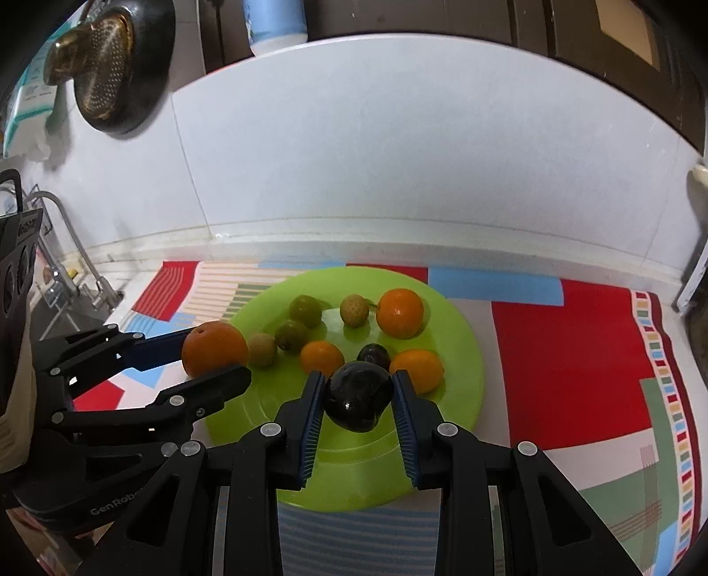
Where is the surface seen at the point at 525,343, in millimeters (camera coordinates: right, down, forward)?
(153, 35, 212)

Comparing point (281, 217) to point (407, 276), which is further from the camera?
point (281, 217)

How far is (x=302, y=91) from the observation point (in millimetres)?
186

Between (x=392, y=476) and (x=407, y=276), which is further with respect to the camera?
(x=407, y=276)

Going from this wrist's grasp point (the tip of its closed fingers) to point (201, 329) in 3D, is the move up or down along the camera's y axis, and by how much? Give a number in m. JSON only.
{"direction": "up", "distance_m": 0.022}

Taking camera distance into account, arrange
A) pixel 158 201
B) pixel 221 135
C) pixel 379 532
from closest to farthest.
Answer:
pixel 379 532, pixel 221 135, pixel 158 201

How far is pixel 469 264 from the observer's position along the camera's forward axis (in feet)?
0.871

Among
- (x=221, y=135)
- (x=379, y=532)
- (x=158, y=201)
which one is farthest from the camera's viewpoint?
(x=158, y=201)

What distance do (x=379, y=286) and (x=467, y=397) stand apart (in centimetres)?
13.2

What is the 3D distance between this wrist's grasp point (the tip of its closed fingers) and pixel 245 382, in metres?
0.063

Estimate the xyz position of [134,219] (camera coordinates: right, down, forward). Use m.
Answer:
(-0.365, -0.139, 0.318)

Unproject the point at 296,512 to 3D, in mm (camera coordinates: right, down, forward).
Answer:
(-40, 133, 135)

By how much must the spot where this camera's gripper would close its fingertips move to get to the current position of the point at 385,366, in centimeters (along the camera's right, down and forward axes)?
(1.8, 0.6, 5.8)

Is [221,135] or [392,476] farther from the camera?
[221,135]

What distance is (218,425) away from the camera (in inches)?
6.47

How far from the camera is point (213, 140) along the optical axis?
225 millimetres

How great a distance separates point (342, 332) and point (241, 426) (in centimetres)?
11.6

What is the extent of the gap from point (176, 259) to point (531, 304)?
1.528 ft

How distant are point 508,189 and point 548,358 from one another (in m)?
0.162

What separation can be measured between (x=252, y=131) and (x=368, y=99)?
118 millimetres

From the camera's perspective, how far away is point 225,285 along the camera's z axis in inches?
11.86

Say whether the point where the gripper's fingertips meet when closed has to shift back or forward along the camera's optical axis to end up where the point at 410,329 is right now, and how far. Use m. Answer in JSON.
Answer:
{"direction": "forward", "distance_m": 0.080}

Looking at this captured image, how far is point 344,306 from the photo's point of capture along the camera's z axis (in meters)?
0.234

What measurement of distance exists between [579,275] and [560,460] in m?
0.210

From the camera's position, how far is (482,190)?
0.225 m

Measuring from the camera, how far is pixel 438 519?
0.411ft

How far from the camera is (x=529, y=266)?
250 mm
